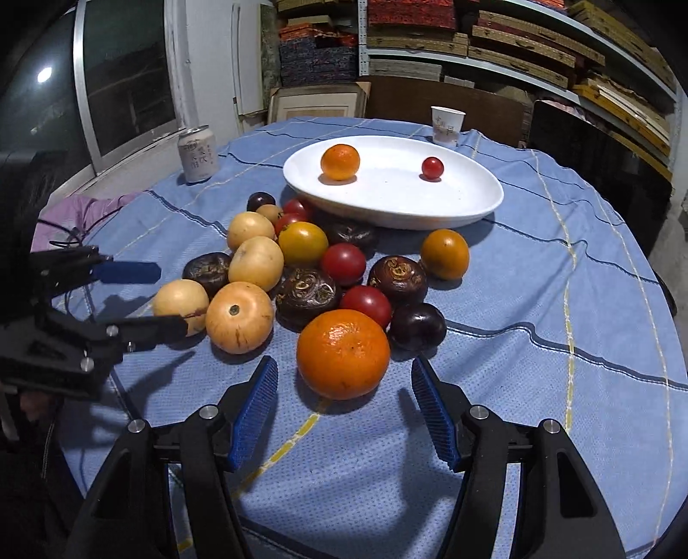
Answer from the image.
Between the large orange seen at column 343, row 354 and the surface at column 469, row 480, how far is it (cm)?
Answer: 7.7
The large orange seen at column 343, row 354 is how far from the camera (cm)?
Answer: 11.5
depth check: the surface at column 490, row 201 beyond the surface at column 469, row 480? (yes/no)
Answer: Yes.
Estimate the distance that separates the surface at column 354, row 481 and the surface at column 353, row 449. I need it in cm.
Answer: 1.7
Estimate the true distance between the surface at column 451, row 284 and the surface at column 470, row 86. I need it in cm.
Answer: 140.4
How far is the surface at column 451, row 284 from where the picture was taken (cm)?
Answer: 19.4
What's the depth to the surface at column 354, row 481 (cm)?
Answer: 10.0
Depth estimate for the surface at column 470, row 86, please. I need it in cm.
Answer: 93.2
